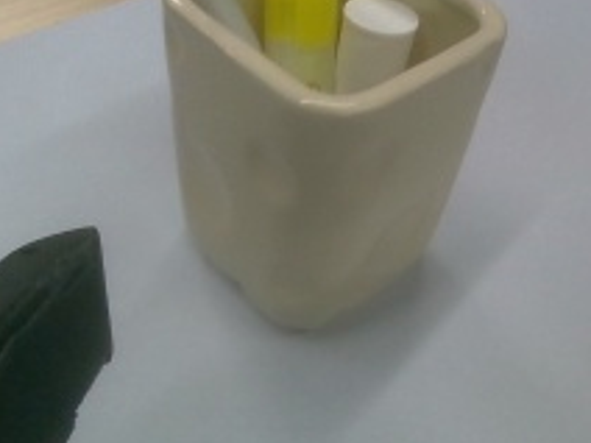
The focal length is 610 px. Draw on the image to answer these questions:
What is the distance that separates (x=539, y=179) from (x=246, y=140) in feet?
0.596

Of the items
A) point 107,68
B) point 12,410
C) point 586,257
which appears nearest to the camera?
point 12,410

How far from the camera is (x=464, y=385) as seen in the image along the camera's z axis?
8.47 inches

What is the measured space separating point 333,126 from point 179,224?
127 mm

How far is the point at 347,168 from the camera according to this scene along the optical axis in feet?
0.506

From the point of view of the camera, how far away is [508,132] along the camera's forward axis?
1.021 ft

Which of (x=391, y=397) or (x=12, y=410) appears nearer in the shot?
(x=12, y=410)

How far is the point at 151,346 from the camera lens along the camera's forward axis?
0.216 m

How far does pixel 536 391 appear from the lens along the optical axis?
8.49 inches

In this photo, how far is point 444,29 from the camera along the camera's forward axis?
18.8cm

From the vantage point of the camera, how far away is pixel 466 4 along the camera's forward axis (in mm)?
177

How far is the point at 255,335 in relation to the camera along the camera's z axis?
0.223m

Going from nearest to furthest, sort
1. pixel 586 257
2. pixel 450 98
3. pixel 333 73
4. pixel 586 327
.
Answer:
pixel 450 98
pixel 333 73
pixel 586 327
pixel 586 257

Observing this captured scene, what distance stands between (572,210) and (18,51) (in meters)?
0.292

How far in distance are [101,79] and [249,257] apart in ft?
0.543

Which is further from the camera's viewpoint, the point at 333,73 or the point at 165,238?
the point at 165,238

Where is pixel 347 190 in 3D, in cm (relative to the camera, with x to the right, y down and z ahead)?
(1.4, -0.8, 16.1)

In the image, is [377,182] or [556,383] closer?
[377,182]

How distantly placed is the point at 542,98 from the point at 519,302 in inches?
5.67

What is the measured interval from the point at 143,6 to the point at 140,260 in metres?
0.190

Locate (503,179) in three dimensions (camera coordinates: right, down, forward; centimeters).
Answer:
(10.0, -2.0, 28.7)

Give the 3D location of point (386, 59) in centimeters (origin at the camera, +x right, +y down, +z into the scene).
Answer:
(2.9, -5.1, 19.0)

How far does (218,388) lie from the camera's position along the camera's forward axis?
20.8 cm
